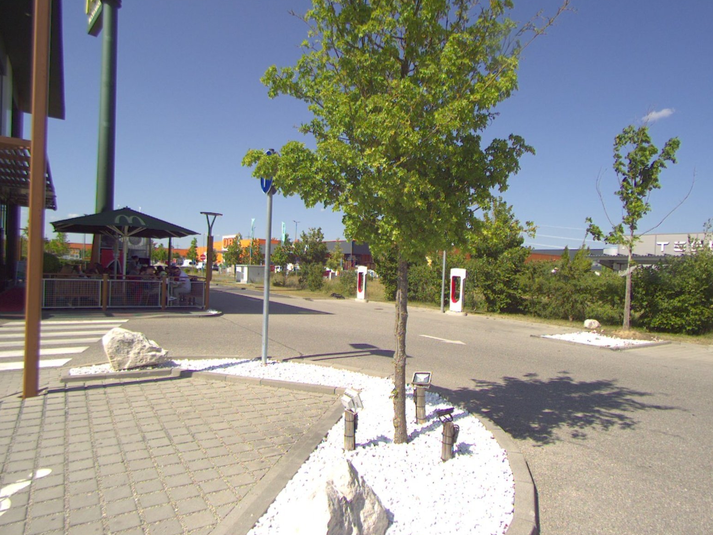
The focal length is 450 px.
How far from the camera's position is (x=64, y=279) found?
12.0 m

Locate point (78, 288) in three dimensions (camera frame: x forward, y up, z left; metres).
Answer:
(12.26, -0.56, 7.79)

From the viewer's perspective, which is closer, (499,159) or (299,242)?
(499,159)

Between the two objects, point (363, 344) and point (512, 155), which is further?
point (363, 344)

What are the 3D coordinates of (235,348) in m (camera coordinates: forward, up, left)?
(7.65, -1.32, 2.08)

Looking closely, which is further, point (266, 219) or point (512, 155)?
point (266, 219)

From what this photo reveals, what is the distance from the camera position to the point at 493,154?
13.4ft

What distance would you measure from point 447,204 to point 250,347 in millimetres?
4958

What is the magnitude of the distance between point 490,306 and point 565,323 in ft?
18.3

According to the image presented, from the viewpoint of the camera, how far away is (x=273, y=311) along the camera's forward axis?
1457 centimetres

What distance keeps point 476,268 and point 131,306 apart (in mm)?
14415

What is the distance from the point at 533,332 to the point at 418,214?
10.8m

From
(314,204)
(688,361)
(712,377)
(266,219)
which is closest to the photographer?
(314,204)

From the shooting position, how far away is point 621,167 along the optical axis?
14.1m

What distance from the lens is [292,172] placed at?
363 centimetres

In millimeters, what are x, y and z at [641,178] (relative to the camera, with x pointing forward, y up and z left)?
(14307, 2595, -8630)

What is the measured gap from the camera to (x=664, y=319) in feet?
48.1

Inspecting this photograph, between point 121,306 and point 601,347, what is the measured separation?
1263cm

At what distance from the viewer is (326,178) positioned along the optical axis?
12.6 feet

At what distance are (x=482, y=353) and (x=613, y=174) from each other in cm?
876

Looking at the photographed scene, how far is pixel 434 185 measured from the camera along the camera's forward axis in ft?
13.4

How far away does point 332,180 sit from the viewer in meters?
3.85

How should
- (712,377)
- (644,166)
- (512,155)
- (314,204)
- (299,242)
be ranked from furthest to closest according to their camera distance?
(299,242), (644,166), (712,377), (512,155), (314,204)
